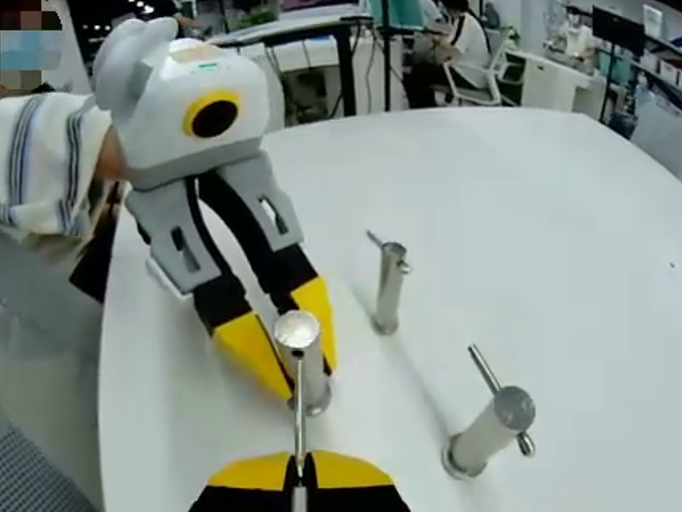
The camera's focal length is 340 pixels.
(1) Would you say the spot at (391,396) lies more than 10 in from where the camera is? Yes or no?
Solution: No
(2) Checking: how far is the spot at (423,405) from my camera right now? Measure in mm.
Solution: It's roughly 174 mm from the lens.
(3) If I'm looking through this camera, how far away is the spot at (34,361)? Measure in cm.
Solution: Roughly 15.0 cm from the viewpoint.
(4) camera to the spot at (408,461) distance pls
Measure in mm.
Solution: Maybe 149 mm.
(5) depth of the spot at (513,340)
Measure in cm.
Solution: Depth: 20.5 cm.
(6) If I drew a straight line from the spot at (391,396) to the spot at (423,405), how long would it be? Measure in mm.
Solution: Around 19 mm, point to point.
